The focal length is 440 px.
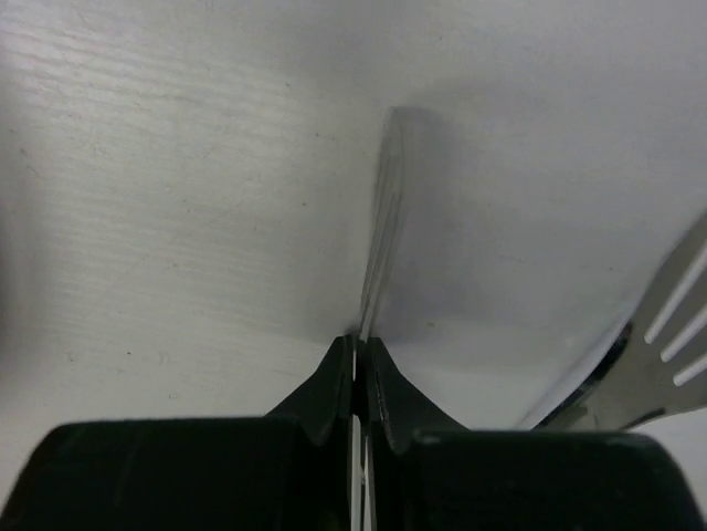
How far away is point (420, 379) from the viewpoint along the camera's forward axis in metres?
0.16

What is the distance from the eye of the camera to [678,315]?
5.46 inches

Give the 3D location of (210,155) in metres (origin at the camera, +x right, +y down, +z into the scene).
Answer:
(-0.040, -0.031, 0.114)

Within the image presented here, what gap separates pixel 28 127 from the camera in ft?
0.36

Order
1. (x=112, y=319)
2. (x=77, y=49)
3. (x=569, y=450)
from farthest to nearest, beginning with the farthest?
1. (x=112, y=319)
2. (x=77, y=49)
3. (x=569, y=450)

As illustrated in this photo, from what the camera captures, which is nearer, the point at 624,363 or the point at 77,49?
the point at 77,49

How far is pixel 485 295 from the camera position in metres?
0.14

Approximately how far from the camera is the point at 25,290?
14.2 centimetres

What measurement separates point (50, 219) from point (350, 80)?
0.318 feet

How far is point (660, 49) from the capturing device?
3.84 inches

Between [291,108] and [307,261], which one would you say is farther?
[307,261]

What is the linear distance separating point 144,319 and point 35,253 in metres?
0.04

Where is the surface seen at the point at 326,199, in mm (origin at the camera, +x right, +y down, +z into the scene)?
(-10, -20, 121)

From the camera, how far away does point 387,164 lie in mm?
115

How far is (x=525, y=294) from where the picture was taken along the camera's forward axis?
139mm

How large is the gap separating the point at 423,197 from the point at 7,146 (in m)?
0.11

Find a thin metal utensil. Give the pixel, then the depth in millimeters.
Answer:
[379, 221], 125 millimeters

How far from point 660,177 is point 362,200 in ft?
0.26
